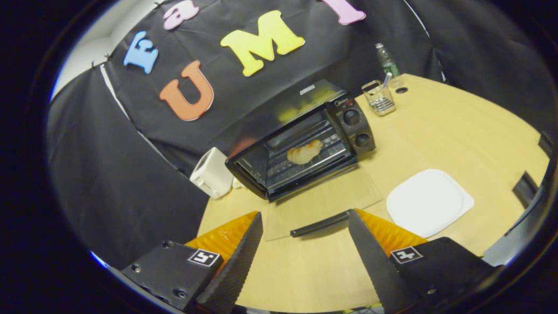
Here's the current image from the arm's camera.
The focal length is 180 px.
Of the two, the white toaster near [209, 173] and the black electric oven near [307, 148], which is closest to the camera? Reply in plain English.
Of the white toaster near [209, 173] and the black electric oven near [307, 148], the camera is closer to the black electric oven.
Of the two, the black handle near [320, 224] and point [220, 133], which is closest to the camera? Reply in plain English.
Of the black handle near [320, 224] and point [220, 133], the camera is closer to the black handle near [320, 224].
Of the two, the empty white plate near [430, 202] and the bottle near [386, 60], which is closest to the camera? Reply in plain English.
Of the empty white plate near [430, 202] and the bottle near [386, 60], the camera is closer to the empty white plate.
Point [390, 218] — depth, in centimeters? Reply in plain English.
The camera is separated from point [390, 218] by 25.4 centimeters.
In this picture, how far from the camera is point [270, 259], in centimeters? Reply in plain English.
The distance between the lens and point [270, 259] is 34.2 centimeters.
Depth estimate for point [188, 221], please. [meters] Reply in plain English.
The distance from the camera to point [188, 221] is 0.885 meters.
